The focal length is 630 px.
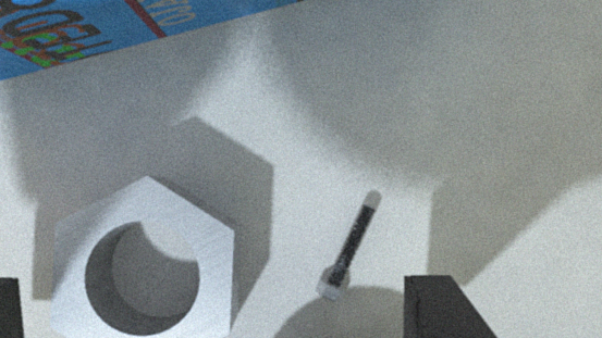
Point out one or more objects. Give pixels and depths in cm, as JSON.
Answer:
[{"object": "nut", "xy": [99, 299], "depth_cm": 14.1}, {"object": "bolt", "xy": [345, 259], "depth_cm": 15.2}]

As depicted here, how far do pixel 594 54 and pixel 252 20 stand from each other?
8.7 centimetres

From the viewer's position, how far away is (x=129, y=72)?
6.19 inches

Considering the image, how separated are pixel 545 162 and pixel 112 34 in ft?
0.357

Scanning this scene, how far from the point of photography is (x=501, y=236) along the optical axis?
157mm

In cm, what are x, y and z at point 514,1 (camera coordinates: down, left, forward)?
(-4.2, -5.4, 15.9)

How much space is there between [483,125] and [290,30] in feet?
0.177

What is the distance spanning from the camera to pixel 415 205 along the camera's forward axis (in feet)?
0.514

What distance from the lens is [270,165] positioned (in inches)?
6.17

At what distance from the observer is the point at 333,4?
158 millimetres

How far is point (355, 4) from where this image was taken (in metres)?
0.158

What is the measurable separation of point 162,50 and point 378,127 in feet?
0.187

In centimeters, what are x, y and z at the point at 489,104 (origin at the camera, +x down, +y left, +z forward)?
(-1.6, -4.7, 15.8)

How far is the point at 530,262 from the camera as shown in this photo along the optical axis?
15.7cm

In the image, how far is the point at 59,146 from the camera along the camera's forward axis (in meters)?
0.156
